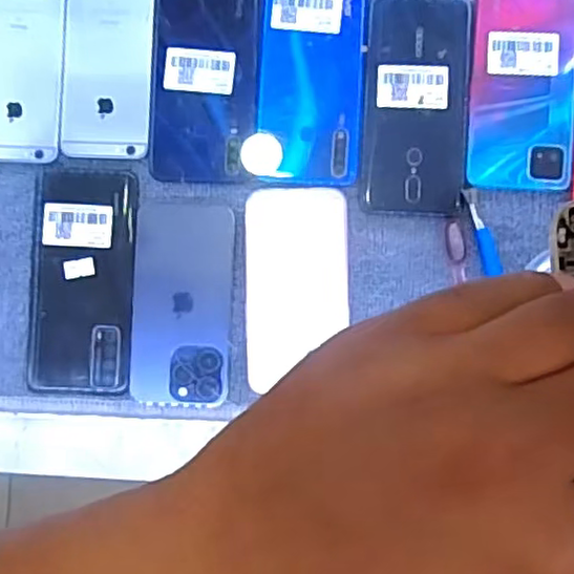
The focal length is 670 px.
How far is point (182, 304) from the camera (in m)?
0.487
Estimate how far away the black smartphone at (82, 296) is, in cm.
49.4
